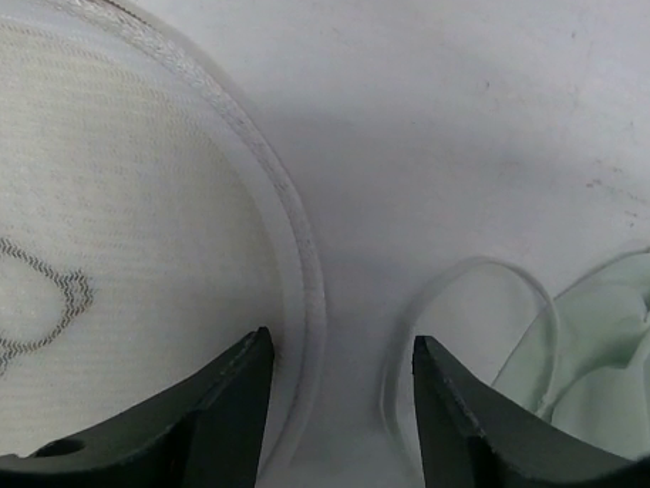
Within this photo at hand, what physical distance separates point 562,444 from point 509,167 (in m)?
0.108

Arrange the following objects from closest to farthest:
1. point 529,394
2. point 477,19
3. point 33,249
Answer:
point 33,249 < point 477,19 < point 529,394

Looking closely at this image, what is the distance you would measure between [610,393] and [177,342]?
0.125 metres

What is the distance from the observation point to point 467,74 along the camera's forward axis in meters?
0.157

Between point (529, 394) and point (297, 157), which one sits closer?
point (297, 157)

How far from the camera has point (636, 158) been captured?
178 millimetres

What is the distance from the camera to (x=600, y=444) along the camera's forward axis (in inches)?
6.05

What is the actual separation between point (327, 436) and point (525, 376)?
0.070m

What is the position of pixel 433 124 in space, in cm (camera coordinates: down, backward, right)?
(-3.3, -15.6, 3.0)

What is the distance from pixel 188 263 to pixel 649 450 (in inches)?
5.36

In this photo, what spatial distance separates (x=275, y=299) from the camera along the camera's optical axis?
0.152m

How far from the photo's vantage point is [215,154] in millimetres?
140

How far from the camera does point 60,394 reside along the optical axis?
0.458ft

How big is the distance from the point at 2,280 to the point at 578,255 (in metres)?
0.164

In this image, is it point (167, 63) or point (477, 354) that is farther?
point (477, 354)

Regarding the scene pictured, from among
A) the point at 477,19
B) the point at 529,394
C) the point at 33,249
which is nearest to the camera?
the point at 33,249

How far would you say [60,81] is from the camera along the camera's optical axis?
0.126 m

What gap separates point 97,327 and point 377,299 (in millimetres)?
75

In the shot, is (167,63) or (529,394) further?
(529,394)

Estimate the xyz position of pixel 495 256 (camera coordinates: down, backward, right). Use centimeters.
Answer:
(0.4, -17.0, 5.3)

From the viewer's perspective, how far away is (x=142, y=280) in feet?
0.460

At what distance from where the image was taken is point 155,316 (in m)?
0.143

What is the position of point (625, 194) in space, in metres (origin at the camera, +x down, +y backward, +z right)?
(-0.017, -0.179, 0.100)
